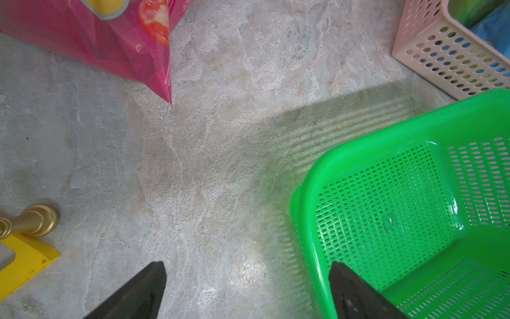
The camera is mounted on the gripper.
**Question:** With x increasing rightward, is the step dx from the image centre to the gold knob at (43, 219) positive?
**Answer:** no

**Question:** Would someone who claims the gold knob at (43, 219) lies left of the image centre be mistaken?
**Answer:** no

